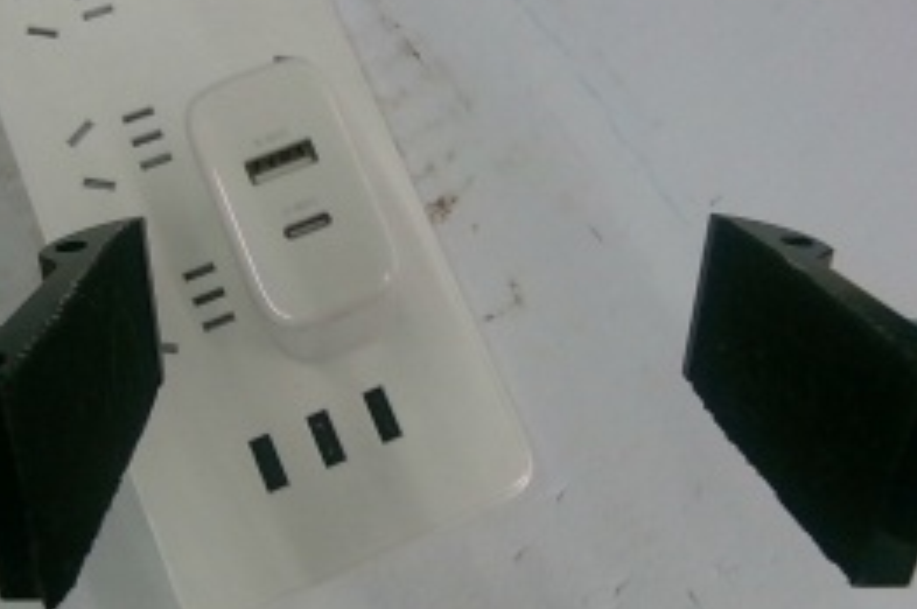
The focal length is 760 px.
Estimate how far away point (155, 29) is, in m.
0.187
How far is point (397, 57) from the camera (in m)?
0.225
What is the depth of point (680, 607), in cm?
20.3
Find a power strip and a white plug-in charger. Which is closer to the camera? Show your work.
Power strip: at (334, 439), depth ≈ 17.2 cm
White plug-in charger: at (285, 166), depth ≈ 13.3 cm
Comparison: 13.3 < 17.2
Answer: white plug-in charger
